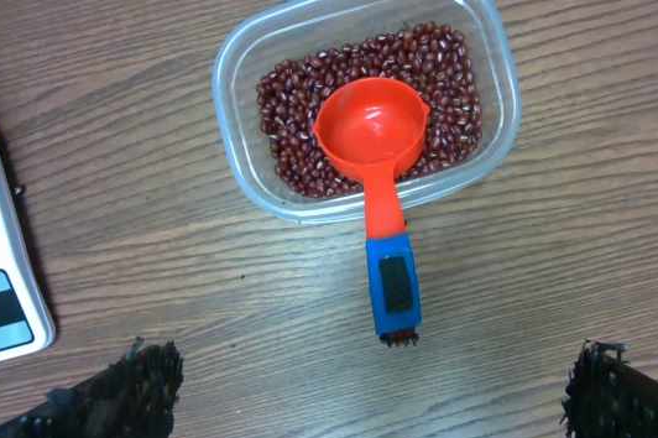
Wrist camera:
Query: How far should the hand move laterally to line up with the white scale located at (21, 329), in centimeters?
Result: Compared with the fingertips, the white scale located at (21, 329) sits off to the side by 25.2 centimeters left.
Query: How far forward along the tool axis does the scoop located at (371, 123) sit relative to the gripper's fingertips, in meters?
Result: Only counting the approach direction, the scoop located at (371, 123) is forward of the fingertip plane by 0.184 meters.
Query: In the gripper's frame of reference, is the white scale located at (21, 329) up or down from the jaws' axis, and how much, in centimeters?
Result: In the gripper's own frame, the vertical correction needed to align with the white scale located at (21, 329) is 11.4 centimeters down.
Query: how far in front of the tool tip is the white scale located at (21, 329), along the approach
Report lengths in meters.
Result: The forward distance from the fingertips along the gripper's pointing direction to the white scale located at (21, 329) is 0.148 meters.
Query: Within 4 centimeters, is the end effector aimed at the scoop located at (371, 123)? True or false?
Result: true
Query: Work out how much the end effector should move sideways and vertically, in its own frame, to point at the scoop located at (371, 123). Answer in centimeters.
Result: The sideways and vertical offset from the gripper's axis to the scoop located at (371, 123) is 0.7 centimeters left and 2.2 centimeters up.
